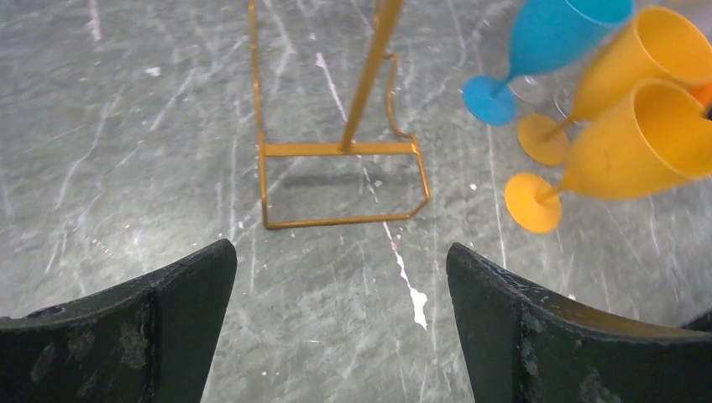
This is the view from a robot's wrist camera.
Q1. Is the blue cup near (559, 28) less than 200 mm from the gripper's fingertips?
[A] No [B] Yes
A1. A

